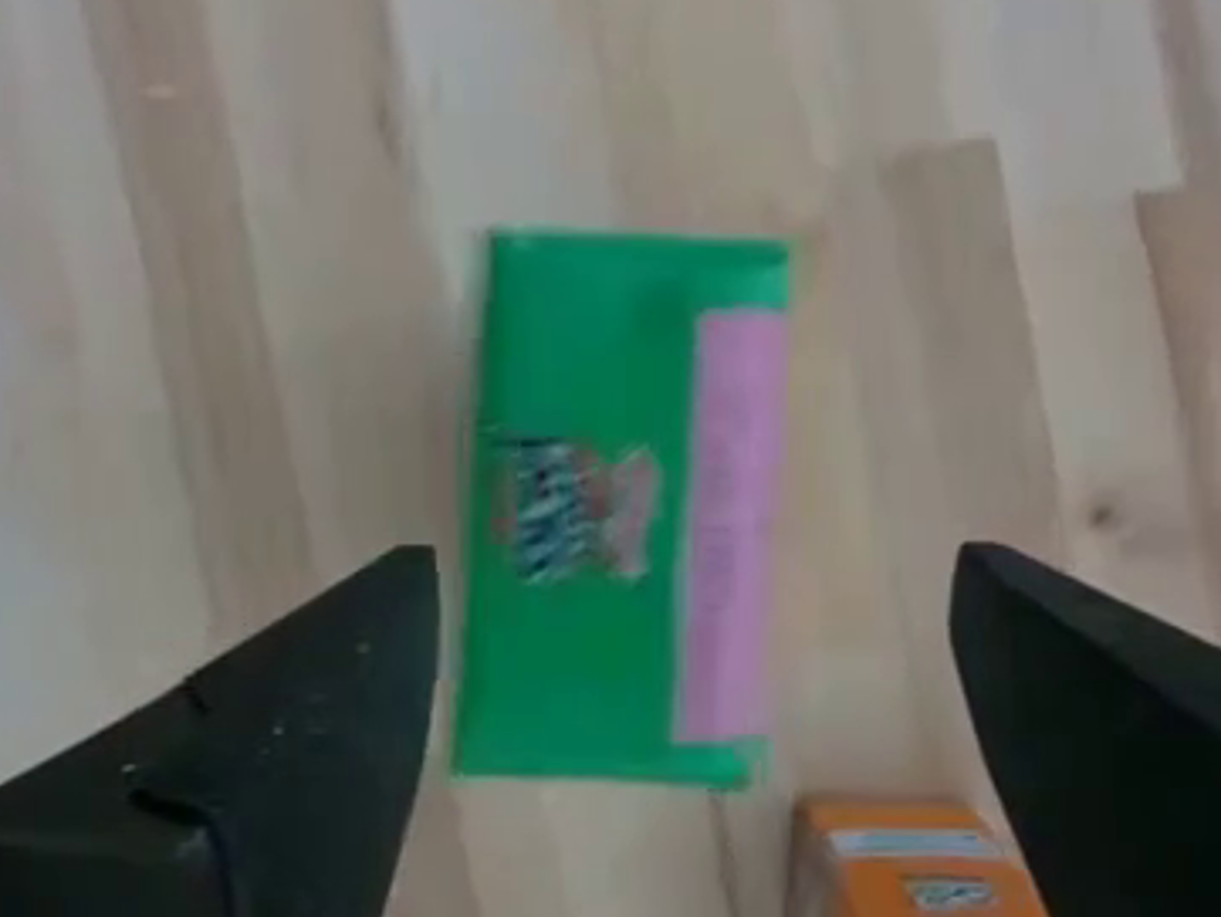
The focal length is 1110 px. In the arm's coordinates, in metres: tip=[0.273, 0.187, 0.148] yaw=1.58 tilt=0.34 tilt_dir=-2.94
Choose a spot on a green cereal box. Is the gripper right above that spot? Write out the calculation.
Green cereal box: at (627, 600)
Going straight down, the gripper lands at: (715, 563)
Error right in the image ≈ -0.011 m
Error up in the image ≈ -0.005 m
Image right, in the arm's axes = (cos(yaw), sin(yaw)) = (cos(1.58), sin(1.58)) = (-0.009, 1.000)
Image up, in the arm's axes = (-sin(yaw), cos(yaw)) = (-1.000, -0.009)
Move = error right × image right + error up × image up = -0.011 × (-0.009, 1.000) + (-0.005) × (-1.000, -0.009) = (0.005, -0.011) m
New position = tip + move = (0.273, 0.187) + (0.005, -0.011) = (0.278, 0.176) m
Length of the move = √(0.005² + (-0.011)²) = 0.012 m
Lined up (within 0.02 m)? 0.012 < 0.02, so yes
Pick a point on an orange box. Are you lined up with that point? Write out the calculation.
Orange box: at (945, 915)
Going straight down, the gripper lands at: (715, 563)
Error right in the image ≈ 0.046 m
Error up in the image ≈ -0.076 m
Image right, in the arm's axes = (cos(yaw), sin(yaw)) = (cos(1.58), sin(1.58)) = (-0.009, 1.000)
Image up, in the arm's axes = (-sin(yaw), cos(yaw)) = (-1.000, -0.009)
Move = error right × image right + error up × image up = 0.046 × (-0.009, 1.000) + (-0.076) × (-1.000, -0.009) = (0.076, 0.047) m
New position = tip + move = (0.273, 0.187) + (0.076, 0.047) = (0.349, 0.234) m
Length of the move = √(0.076² + 0.047²) = 0.089 m
Lined up (within 0.02 m)? 0.089 ≥ 0.02, so no
